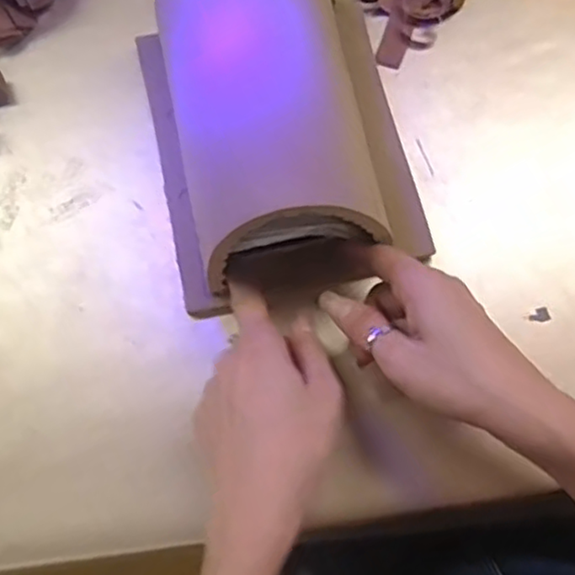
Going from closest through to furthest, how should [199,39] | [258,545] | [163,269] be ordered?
[258,545] < [199,39] < [163,269]

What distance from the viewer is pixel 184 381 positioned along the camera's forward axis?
0.418 meters

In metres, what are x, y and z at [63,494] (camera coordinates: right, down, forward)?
(-0.130, 0.119, 0.405)

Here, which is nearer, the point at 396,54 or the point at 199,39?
the point at 199,39

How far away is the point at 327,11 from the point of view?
455 millimetres

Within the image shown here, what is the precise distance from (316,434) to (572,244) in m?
0.218

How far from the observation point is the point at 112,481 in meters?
0.404

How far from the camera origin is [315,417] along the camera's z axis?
34.2 centimetres

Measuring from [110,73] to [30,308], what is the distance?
0.568 ft

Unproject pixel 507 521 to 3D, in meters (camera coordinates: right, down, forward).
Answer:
(0.151, 0.159, 0.475)

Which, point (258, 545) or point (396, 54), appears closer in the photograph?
point (258, 545)

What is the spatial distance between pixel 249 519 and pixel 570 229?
10.71 inches

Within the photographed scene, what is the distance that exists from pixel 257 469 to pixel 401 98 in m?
0.271

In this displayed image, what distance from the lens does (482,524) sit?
1.561 ft

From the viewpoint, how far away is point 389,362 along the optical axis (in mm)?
345

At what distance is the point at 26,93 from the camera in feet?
1.568

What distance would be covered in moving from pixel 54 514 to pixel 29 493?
0.021 m

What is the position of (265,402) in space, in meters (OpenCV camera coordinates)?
(-0.011, 0.057, 0.346)

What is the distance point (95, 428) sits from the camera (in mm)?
414

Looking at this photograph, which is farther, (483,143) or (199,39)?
(483,143)

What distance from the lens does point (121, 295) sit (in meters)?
0.435

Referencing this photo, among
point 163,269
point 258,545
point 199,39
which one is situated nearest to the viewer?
point 258,545

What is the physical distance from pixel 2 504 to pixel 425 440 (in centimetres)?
25.2
